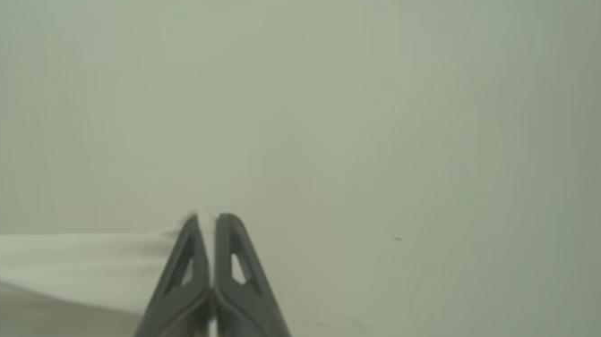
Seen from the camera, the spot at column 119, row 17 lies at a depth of 446mm.
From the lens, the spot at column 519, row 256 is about 403mm away.
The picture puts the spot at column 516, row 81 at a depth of 439mm.
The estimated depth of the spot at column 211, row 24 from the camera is 452mm.
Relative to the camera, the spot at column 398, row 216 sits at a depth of 417mm.
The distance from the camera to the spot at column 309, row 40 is 449mm.
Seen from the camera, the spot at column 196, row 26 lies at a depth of 450mm.
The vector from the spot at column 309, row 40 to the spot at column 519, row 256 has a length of 276mm.
